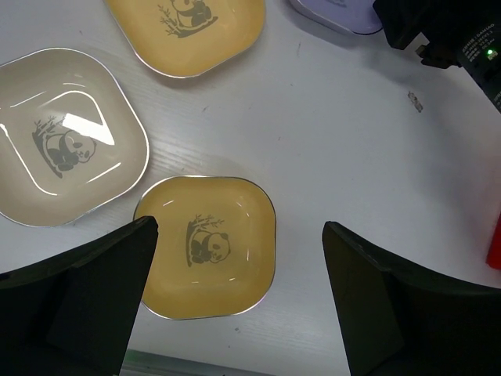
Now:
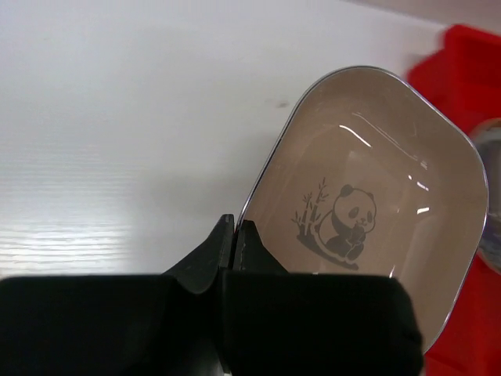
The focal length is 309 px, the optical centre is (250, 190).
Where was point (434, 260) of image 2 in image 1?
out of view
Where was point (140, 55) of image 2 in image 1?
out of view
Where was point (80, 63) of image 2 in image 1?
out of view
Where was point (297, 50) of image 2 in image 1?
out of view
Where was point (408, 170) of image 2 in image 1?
out of view
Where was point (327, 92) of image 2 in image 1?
out of view
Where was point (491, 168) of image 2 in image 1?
out of view
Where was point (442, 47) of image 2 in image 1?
out of view
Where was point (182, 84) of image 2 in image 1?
out of view
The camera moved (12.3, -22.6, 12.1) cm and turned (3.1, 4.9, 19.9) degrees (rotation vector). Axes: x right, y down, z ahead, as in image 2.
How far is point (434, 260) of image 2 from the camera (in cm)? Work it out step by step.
In image 1: out of view, so can't triangulate
Depth ~ 19.3 cm
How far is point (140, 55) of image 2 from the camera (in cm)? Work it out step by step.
In image 1: out of view, so can't triangulate
Depth ~ 28.8 cm
